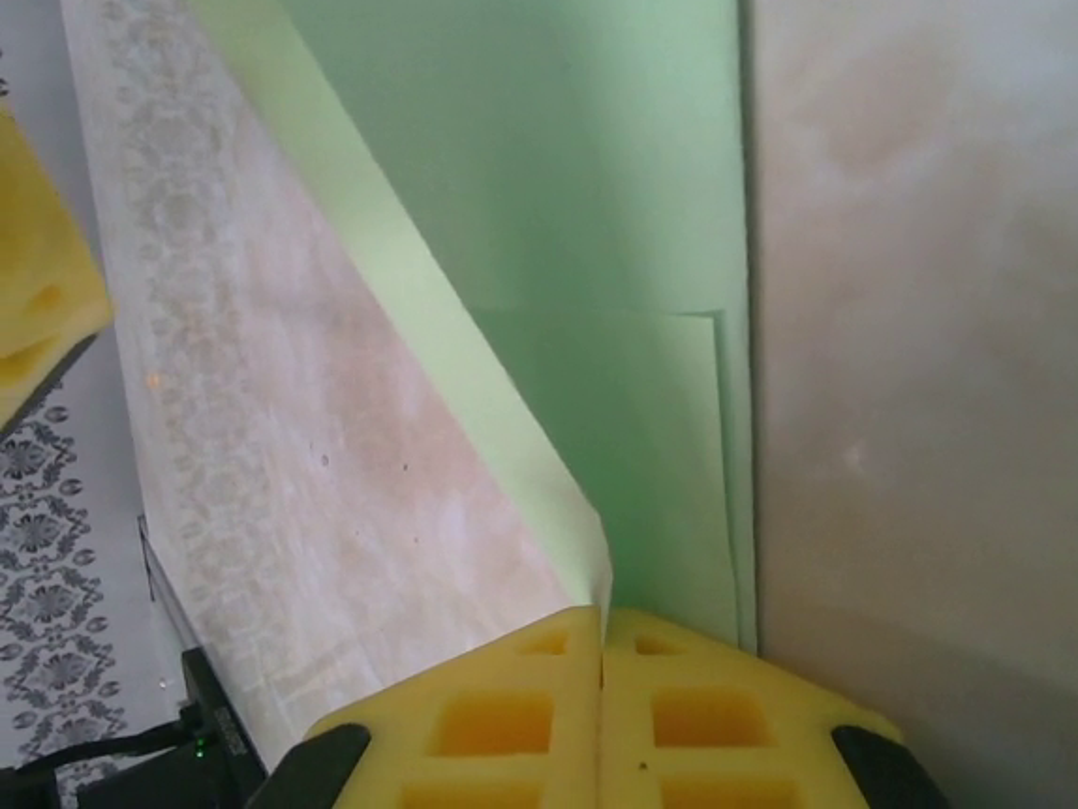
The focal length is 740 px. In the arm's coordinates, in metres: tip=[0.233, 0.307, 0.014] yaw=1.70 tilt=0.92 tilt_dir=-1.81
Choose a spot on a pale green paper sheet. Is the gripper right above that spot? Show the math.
Pale green paper sheet: at (586, 134)
Where the gripper would land: (640, 630)
Error right in the picture ≈ -0.002 m
Error up in the picture ≈ 0.062 m
Picture right, in the arm's axes = (cos(yaw), sin(yaw)) = (cos(1.70), sin(1.70)) = (-0.129, 0.992)
Picture up, in the arm's axes = (-sin(yaw), cos(yaw)) = (-0.992, -0.129)
Move = error right × picture right + error up × picture up = -0.002 × (-0.129, 0.992) + 0.062 × (-0.992, -0.129) = (-0.061, -0.010) m
Target = tip + move = (0.233, 0.307) + (-0.061, -0.010) = (0.172, 0.297) m
Distance to move = √((-0.061)² + (-0.010)²) = 0.062 m
Lined up (within 0.02 m)? 0.062 ≥ 0.02, so no
